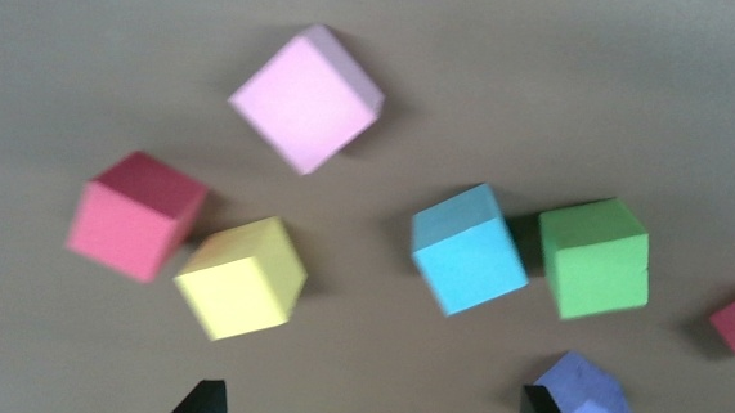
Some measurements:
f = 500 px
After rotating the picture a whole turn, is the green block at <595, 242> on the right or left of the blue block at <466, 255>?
right
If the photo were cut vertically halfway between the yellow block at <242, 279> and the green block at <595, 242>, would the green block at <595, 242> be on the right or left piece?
right
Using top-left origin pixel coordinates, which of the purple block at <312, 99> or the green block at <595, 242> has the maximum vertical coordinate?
the green block
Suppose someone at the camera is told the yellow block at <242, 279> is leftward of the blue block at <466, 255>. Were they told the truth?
yes
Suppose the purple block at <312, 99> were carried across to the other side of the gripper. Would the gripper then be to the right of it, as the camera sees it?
no
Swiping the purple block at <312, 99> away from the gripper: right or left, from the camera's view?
left
